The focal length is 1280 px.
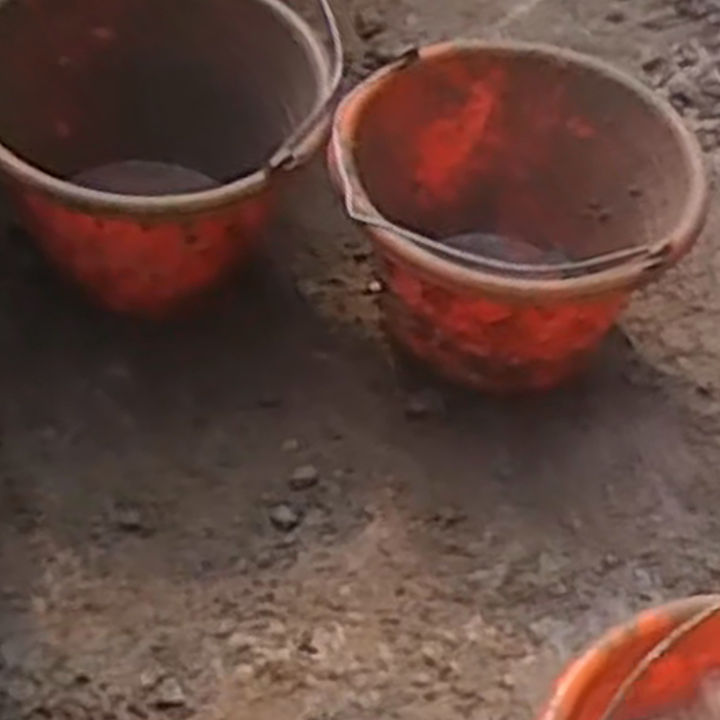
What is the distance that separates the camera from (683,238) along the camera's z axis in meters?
0.796

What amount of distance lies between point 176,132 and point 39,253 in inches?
5.99

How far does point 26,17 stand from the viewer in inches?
36.14

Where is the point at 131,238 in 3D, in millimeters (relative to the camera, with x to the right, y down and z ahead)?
(-145, -77, 830)

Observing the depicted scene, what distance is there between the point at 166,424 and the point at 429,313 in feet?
0.646

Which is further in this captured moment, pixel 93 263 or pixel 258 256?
pixel 258 256

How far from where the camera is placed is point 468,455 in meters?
0.876

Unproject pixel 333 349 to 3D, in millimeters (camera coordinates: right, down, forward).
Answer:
(-19, -8, 932)

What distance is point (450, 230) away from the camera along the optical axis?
3.257 feet

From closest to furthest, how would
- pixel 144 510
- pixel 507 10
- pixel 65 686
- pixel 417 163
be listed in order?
pixel 65 686 < pixel 144 510 < pixel 417 163 < pixel 507 10

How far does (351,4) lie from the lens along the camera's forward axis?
1.194 meters

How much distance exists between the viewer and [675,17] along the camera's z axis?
1.202 meters

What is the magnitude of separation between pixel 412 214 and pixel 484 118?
3.62 inches

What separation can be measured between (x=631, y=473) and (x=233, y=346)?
30.0 cm

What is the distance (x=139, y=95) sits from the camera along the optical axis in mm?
997

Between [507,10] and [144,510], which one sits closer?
[144,510]

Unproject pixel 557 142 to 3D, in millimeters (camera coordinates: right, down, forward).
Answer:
(148, -163, 953)

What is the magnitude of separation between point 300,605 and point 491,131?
0.381 m

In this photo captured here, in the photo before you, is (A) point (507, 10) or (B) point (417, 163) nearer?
(B) point (417, 163)

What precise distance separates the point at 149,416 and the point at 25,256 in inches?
6.48

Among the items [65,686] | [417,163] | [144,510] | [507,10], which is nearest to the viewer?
[65,686]

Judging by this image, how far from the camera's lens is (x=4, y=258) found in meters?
0.952

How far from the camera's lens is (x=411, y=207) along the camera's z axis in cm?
97.3
